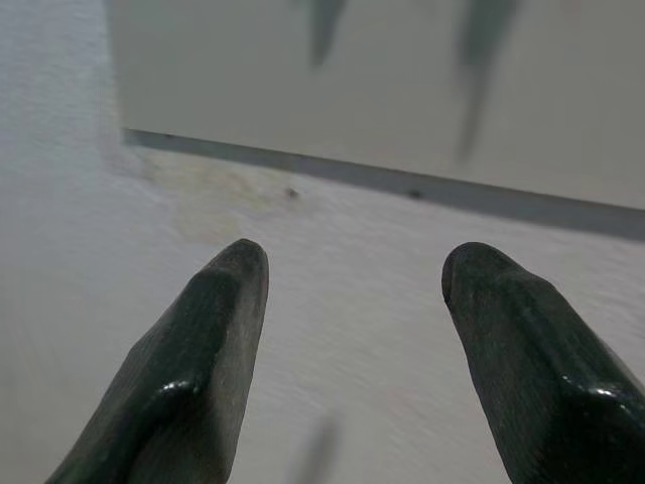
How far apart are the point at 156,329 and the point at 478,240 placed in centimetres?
11.1

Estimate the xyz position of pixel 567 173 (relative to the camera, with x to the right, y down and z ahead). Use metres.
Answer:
(0.072, -0.018, 0.119)

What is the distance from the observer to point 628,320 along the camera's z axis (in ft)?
0.428

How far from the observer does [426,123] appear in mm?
129

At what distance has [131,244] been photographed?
0.694 ft

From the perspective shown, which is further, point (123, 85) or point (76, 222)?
point (76, 222)

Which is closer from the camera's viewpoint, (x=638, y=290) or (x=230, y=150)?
(x=638, y=290)

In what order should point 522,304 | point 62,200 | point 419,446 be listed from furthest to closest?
point 62,200 → point 419,446 → point 522,304

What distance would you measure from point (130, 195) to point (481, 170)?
16.0cm

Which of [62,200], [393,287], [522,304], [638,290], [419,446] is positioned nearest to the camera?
[522,304]

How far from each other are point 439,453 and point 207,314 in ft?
0.525

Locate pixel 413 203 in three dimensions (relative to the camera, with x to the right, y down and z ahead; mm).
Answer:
(32, -12, 143)

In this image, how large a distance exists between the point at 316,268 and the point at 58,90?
14.7 cm

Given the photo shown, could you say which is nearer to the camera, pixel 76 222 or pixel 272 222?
pixel 272 222

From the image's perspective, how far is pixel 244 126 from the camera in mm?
157

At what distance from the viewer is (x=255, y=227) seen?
177 mm

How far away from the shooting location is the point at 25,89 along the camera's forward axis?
0.197 metres

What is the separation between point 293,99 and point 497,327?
105 mm

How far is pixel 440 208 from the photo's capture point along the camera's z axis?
0.140 metres

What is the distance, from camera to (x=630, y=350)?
134 mm

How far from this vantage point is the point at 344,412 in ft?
0.646

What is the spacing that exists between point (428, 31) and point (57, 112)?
17.6cm

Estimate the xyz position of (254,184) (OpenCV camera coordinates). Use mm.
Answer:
(-28, -22, 168)
